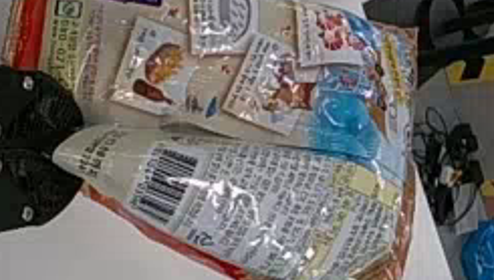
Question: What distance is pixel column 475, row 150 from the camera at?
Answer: 2.16 m

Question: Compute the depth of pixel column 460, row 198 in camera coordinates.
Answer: 2.07 m

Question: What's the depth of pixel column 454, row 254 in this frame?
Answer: 2.12 m

